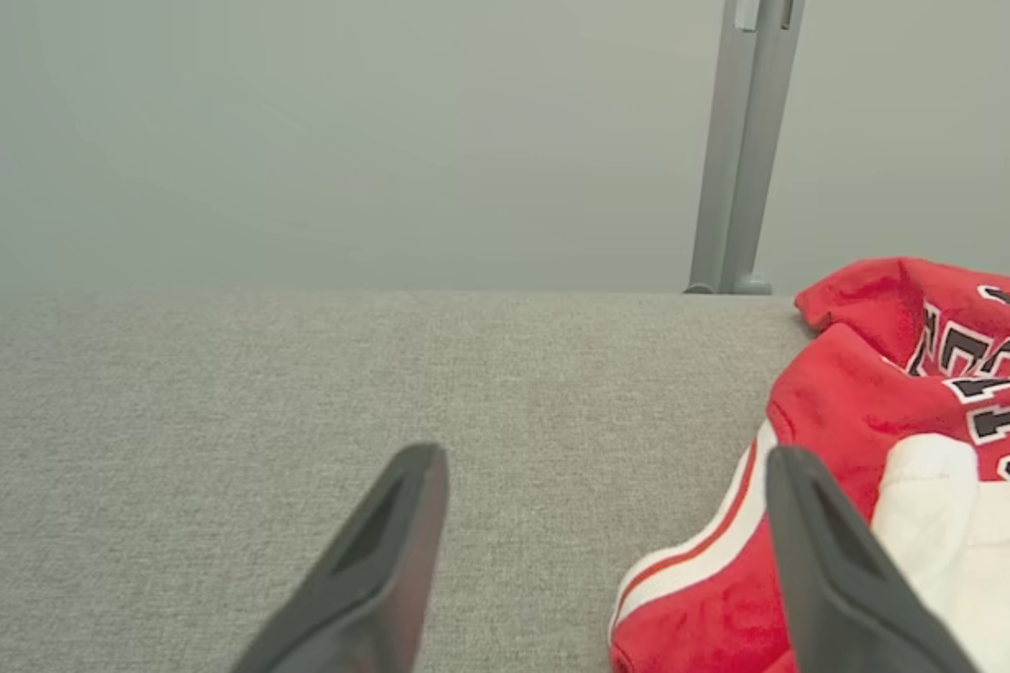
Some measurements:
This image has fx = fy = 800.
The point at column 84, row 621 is 0 centimetres above the table.
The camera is 19 centimetres above the table.
